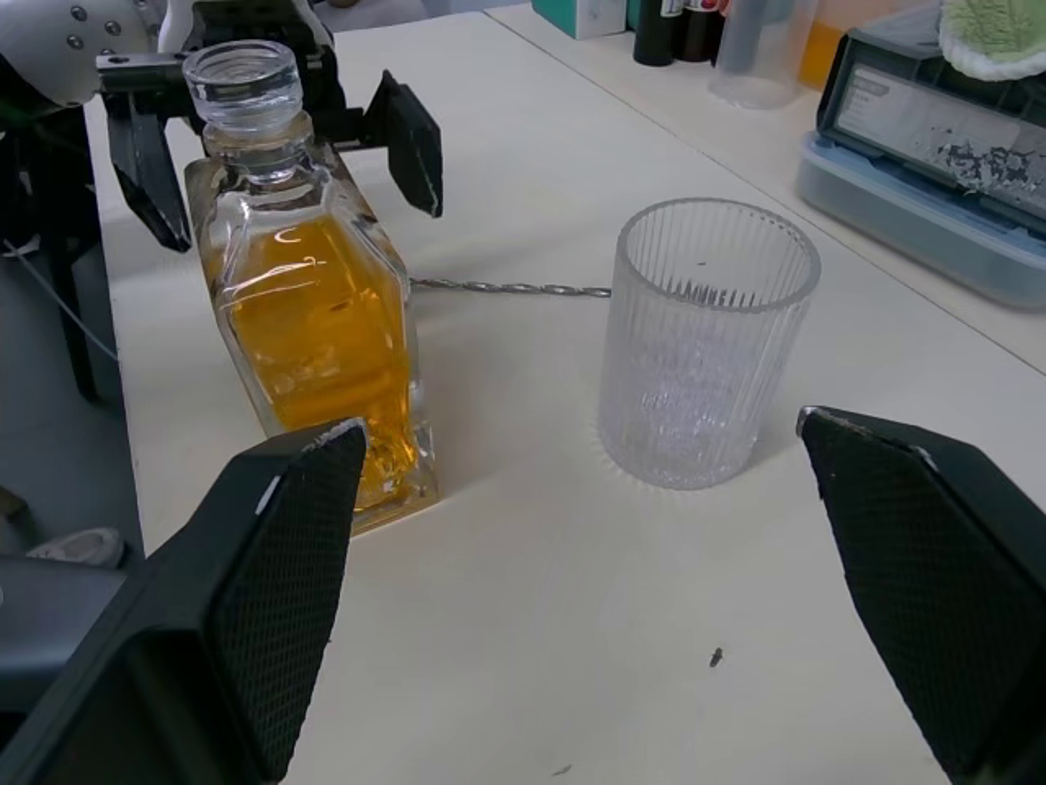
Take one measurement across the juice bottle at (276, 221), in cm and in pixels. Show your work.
True size: about 16.3 cm
Edges: (200, 53), (408, 511)
Size in pixels = sqrt((408 - 200)^2 + (511 - 53)^2) = 503 px
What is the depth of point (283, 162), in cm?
17.8
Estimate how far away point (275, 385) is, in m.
0.191
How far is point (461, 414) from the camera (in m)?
0.290
